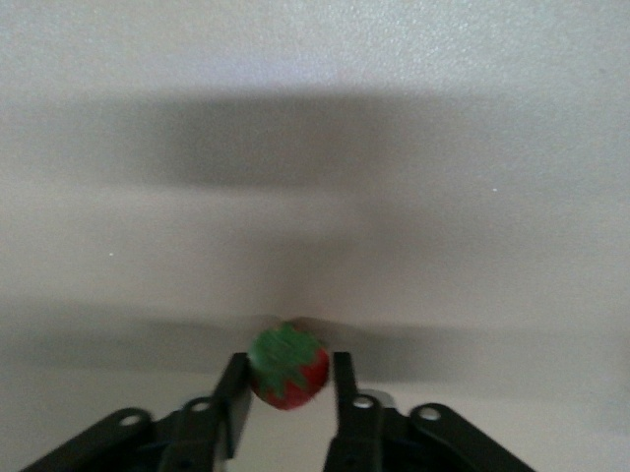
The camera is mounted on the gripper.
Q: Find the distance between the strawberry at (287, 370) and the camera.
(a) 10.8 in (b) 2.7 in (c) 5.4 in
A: c
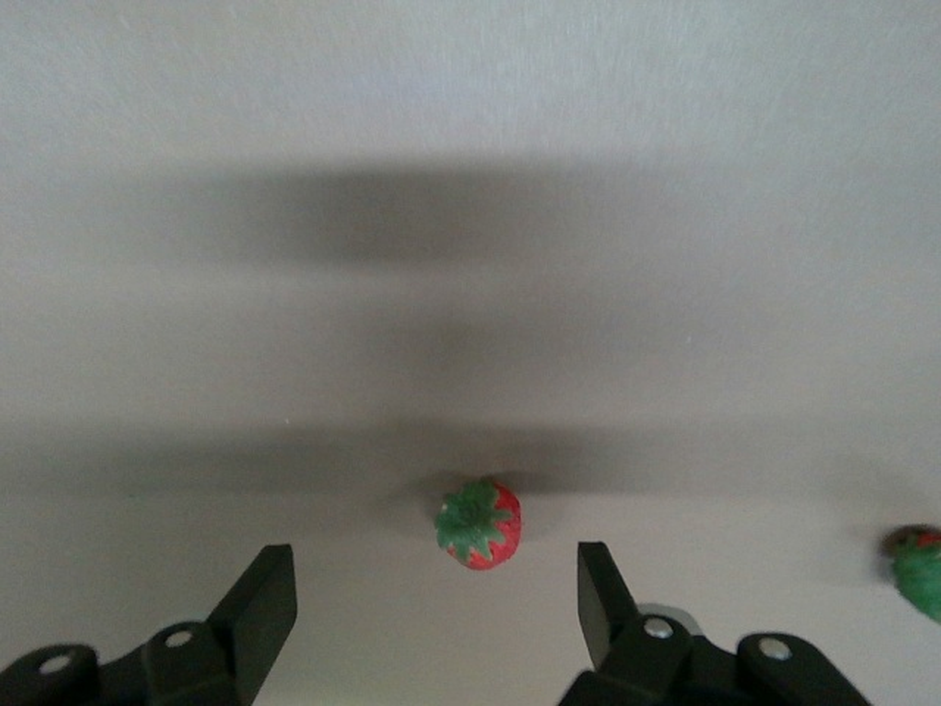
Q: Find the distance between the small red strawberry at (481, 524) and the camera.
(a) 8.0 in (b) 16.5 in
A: a
